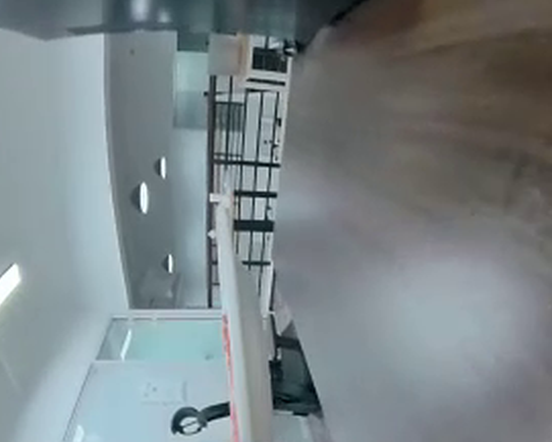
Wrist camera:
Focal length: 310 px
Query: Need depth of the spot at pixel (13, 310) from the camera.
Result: 2803 millimeters
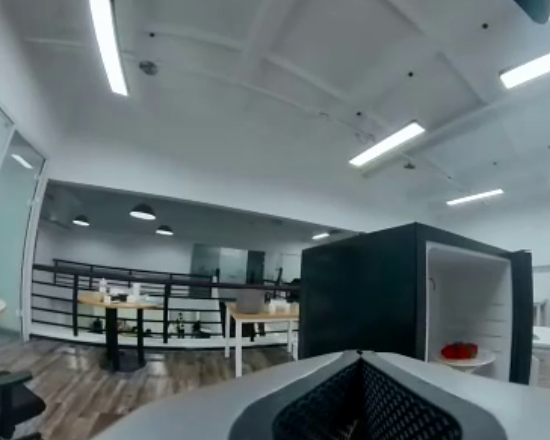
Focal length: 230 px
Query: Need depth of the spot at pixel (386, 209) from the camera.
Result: 4524 millimeters
